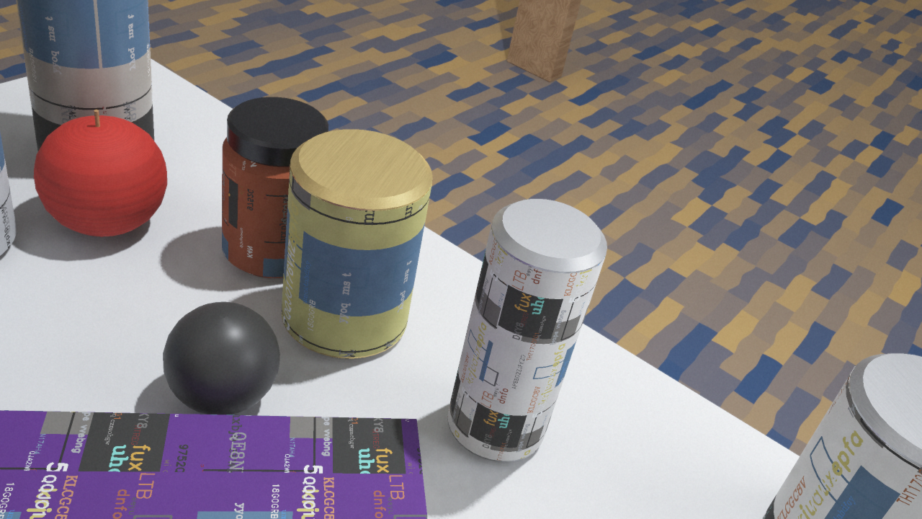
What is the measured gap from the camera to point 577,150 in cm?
222.9

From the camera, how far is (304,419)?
424 millimetres

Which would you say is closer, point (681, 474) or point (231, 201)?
point (681, 474)

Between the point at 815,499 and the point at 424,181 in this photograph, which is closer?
the point at 815,499

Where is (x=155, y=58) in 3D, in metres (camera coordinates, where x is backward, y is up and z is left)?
(-2.235, 0.511, 0.779)

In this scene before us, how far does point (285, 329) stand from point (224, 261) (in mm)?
71

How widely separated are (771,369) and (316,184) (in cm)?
143.1

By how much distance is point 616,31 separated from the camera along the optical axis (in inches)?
115.05

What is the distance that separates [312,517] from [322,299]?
124mm

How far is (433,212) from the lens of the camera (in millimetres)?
1901

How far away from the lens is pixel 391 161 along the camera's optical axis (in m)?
0.460

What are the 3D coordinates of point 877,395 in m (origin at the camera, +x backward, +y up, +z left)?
(-0.376, -0.058, -0.179)

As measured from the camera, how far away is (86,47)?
53.0 cm

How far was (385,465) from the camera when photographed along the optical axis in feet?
1.345

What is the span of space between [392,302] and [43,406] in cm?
18.1

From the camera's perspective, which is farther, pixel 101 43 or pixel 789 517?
pixel 101 43

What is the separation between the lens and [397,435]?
1.396ft
